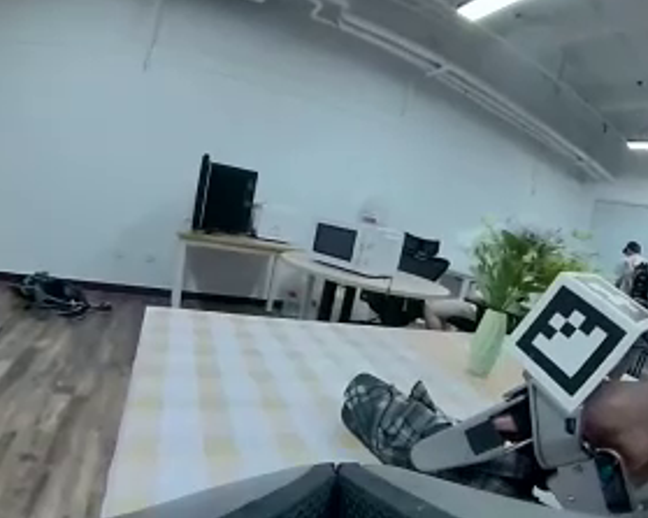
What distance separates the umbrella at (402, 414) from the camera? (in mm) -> 315
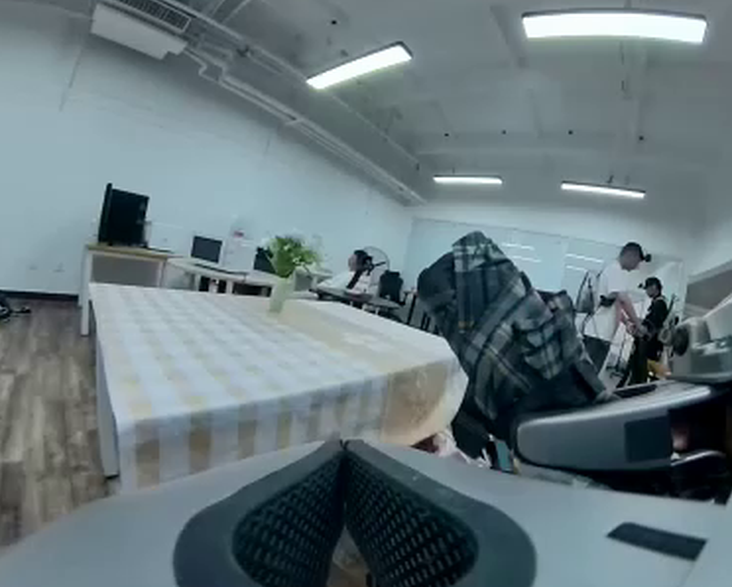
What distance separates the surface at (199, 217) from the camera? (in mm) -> 3715
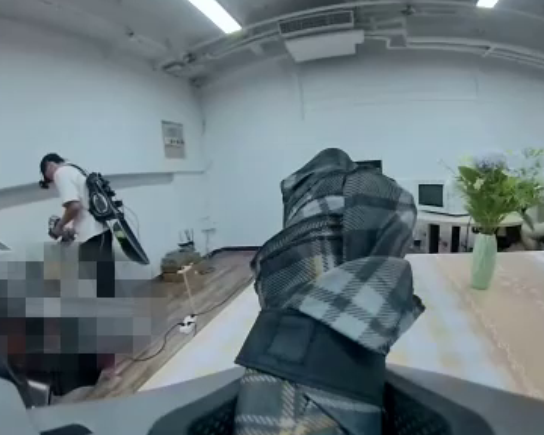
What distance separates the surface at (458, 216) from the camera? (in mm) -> 1293
